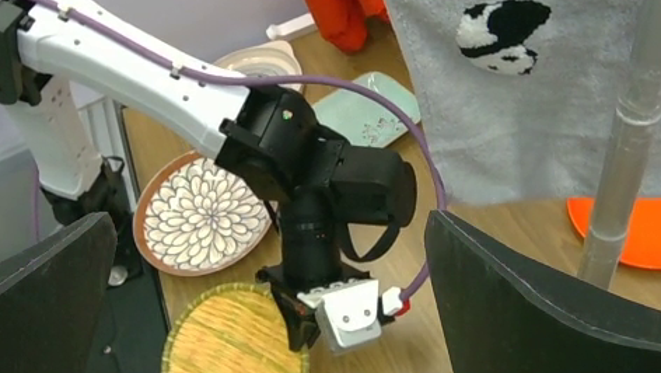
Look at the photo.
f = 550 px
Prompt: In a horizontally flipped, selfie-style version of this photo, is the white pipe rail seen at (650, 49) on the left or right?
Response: left

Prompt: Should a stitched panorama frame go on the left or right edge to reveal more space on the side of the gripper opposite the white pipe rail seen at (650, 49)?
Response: left

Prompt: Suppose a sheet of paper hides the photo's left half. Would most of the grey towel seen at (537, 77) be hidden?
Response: no

